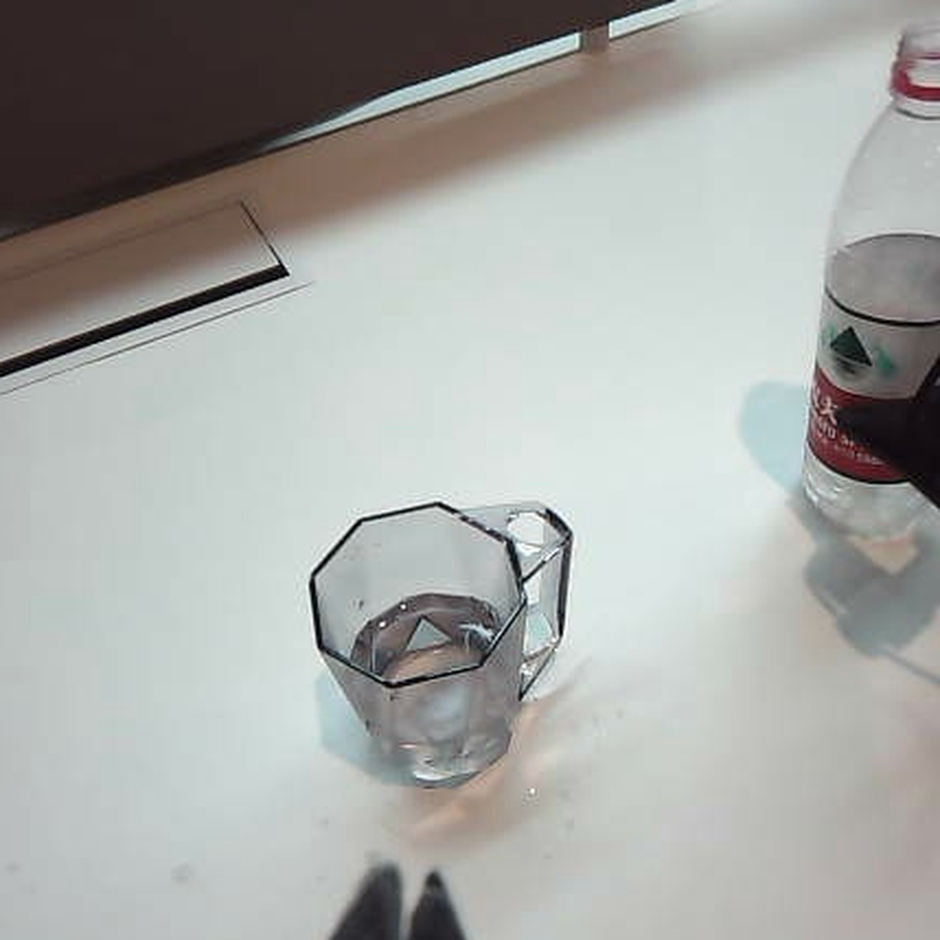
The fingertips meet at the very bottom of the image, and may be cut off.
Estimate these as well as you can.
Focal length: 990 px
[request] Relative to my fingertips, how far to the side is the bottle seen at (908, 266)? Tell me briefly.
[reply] For the bottle seen at (908, 266): 6.3 inches to the right.
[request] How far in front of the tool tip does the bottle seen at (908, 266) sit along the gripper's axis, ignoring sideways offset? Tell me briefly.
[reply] About 12.5 inches along the axis.
